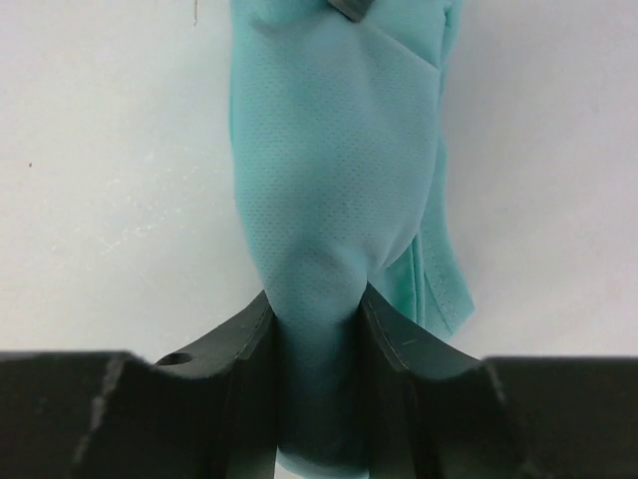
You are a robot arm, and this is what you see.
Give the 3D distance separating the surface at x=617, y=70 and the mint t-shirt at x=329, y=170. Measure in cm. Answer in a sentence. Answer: It comes to 15.1 cm.
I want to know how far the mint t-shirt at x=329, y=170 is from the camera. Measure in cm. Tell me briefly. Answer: Estimated at 11.1 cm.
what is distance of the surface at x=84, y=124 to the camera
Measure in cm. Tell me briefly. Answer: 14.9 cm, roughly.
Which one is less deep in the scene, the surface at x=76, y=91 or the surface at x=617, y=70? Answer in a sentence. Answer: The surface at x=76, y=91 is in front.
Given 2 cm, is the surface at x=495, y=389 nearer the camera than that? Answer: No
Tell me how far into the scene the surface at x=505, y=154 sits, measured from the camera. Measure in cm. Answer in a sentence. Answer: It's roughly 17.1 cm from the lens.
